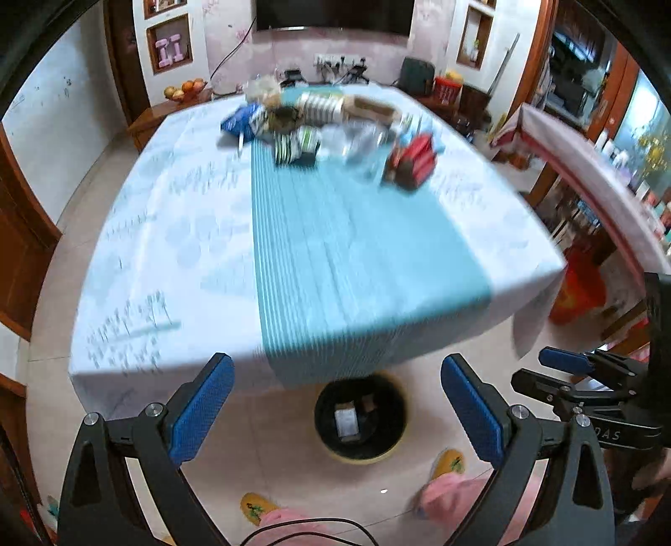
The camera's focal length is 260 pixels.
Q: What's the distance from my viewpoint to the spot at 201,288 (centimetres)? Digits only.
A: 21.5
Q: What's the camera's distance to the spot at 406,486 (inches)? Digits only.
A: 24.1
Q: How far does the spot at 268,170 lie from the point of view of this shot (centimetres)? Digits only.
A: 31.1
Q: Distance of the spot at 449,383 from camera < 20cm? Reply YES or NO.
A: YES
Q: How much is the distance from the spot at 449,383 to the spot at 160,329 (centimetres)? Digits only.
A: 22.4
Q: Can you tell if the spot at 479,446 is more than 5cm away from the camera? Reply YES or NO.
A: YES
